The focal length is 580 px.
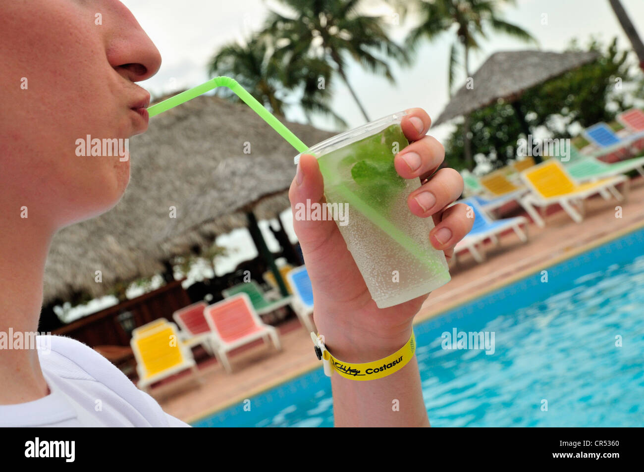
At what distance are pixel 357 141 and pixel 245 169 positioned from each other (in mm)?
9080

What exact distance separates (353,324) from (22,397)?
0.74 meters

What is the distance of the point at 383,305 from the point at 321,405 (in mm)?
4672

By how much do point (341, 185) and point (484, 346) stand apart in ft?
16.7

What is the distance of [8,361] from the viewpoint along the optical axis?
2.75 feet

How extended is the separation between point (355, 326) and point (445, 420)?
3606 millimetres

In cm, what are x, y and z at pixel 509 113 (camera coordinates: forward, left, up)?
(2009, -648, 423)

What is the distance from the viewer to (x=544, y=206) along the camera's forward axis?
10.1m

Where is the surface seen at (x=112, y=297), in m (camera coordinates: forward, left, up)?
(18.11, 6.52, -1.91)

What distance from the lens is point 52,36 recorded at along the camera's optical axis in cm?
84

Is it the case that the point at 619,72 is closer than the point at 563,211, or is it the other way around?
the point at 563,211

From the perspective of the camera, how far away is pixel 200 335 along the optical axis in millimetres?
9953

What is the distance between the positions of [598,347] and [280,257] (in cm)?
1358

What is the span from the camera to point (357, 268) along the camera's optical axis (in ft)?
4.53

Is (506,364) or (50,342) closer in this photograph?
(50,342)

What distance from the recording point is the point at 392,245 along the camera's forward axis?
49.7 inches

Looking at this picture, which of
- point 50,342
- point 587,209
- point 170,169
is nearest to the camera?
point 50,342

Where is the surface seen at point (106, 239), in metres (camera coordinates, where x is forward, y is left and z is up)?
(13.00, 4.81, -0.09)

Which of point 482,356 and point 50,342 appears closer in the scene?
point 50,342

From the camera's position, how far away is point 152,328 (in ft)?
28.6

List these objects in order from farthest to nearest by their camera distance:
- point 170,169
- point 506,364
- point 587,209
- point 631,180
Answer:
point 170,169, point 631,180, point 587,209, point 506,364

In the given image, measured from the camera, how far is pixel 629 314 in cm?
523

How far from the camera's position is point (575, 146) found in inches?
599
